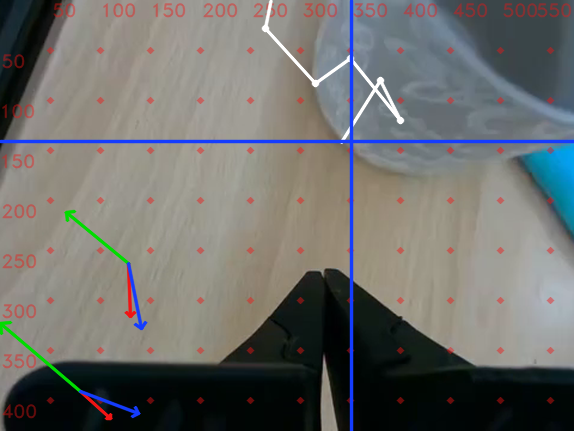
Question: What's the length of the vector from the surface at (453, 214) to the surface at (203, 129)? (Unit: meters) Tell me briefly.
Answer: Straight line: 0.119 m.

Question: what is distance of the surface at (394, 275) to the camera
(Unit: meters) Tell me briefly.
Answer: 0.170 m.

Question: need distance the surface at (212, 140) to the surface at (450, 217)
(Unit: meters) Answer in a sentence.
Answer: That's roughly 0.113 m.

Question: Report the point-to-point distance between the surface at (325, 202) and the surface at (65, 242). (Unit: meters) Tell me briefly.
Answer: About 0.106 m apart.

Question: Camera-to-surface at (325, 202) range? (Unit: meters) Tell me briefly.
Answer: Around 0.170 m.

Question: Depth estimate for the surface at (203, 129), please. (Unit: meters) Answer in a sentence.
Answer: Its depth is about 0.163 m.

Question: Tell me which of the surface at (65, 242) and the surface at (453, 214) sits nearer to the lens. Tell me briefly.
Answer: Going with the surface at (65, 242).

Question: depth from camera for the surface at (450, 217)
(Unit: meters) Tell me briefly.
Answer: 0.179 m, roughly.

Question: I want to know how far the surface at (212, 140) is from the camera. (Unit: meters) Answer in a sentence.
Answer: That's 0.163 m.

